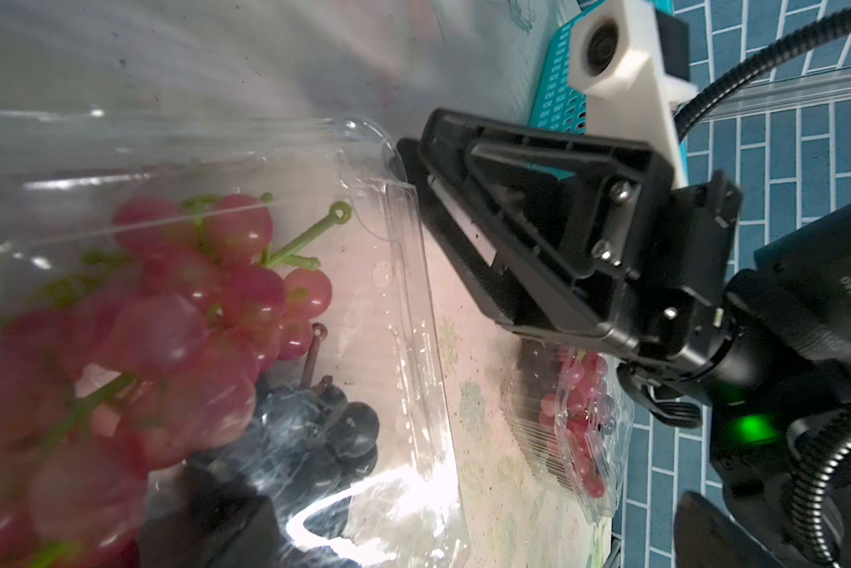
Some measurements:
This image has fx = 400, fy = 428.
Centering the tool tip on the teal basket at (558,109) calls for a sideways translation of 0.07 m to the right.
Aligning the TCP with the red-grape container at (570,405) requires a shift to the right.
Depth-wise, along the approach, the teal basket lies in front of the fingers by 0.30 m.
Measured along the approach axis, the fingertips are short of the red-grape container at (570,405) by 0.17 m.
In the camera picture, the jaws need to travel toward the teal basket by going up.
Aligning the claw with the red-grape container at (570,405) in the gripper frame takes 0.07 m to the right and 0.14 m down.
